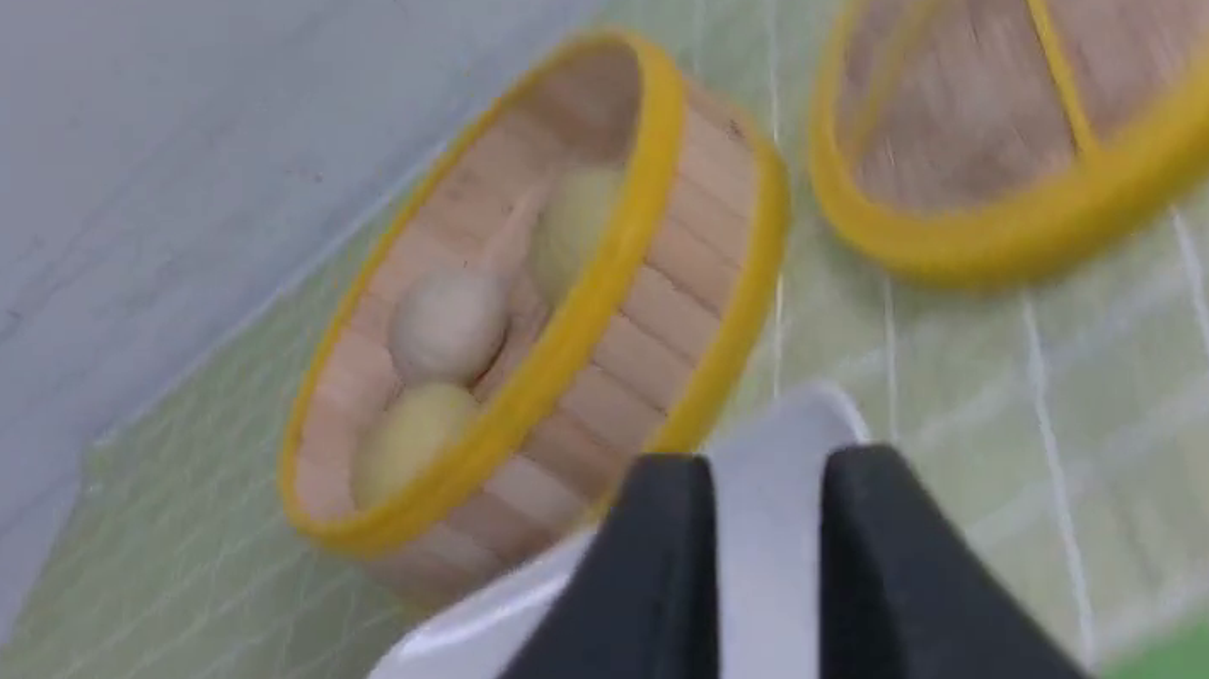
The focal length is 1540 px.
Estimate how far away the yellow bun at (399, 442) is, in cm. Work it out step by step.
True size ≈ 5.1 cm
Endpoints: (351, 489), (459, 387)
Apparent size = √((459 - 351)² + (489 - 387)²) = 149 px
Depth = focal length × true size / apparent size = 1540 × 5.1 / 149 = 52.7 cm
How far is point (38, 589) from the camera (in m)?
0.976
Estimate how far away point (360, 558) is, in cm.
53.2
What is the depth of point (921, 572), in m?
0.095
